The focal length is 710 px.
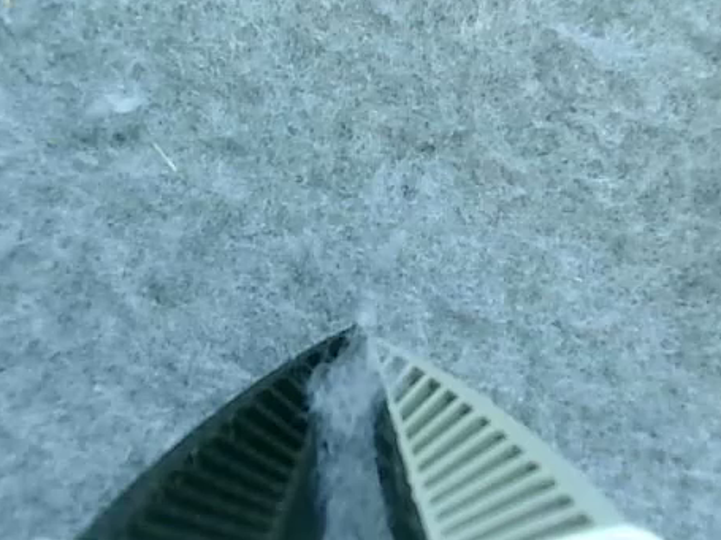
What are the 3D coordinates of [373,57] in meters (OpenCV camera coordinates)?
(0.002, -0.038, 0.126)

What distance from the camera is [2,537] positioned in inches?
5.15

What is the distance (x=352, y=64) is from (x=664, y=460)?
0.089 meters

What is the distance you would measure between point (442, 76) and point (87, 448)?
3.57 inches

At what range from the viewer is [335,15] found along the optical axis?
4.98 inches

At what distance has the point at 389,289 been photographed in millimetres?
128

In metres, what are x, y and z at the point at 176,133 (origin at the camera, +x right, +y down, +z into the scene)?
(-0.033, -0.025, 0.130)

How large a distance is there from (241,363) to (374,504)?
0.034 m

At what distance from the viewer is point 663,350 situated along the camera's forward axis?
12.4cm

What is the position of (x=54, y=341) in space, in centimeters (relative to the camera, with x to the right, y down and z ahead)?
(-5.3, 1.2, 12.9)

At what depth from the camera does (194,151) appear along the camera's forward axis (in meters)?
0.129

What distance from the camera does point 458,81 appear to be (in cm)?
12.6

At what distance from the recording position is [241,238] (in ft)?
0.422

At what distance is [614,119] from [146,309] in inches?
3.52

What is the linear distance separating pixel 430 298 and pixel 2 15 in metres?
0.093

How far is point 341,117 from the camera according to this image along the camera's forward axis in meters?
0.126

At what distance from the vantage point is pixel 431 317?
0.412 feet
